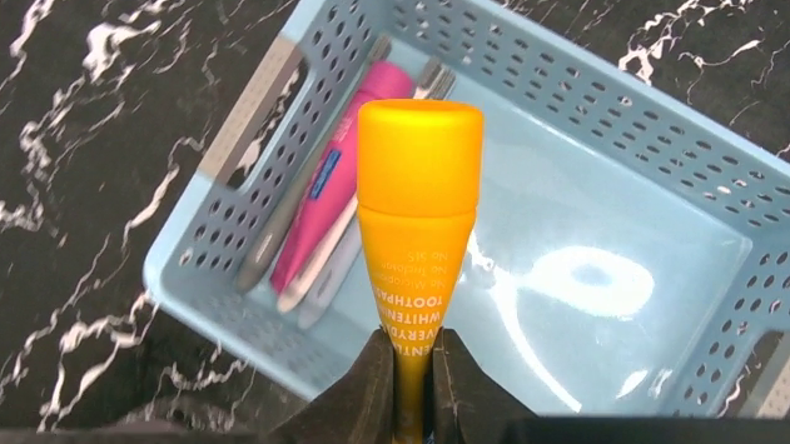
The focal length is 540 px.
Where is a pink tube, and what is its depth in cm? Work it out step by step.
Position in the image: (387, 83)
Opposite edges: (272, 285), (397, 67)
Size in the image = √((397 - 272)² + (285 - 67)²) = 251 px
True size ≈ 14.9 cm
Depth = focal length · true size / size in the image = 540 · 14.9 / 251 = 32.1 cm
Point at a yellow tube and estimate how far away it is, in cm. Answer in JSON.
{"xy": [420, 135], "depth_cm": 11.2}
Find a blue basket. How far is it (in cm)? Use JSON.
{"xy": [662, 248], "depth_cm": 33.1}
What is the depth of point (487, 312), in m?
0.335
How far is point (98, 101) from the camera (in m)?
0.359
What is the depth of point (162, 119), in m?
0.356
